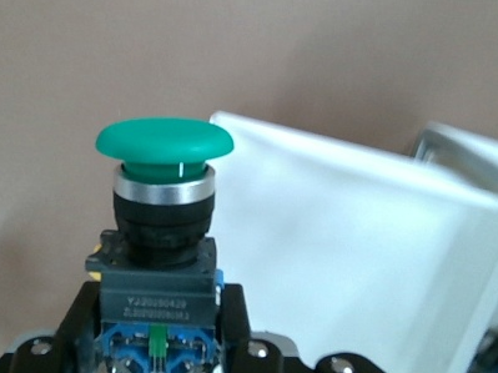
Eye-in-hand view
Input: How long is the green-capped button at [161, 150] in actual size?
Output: Roughly 0.038 metres at its longest.
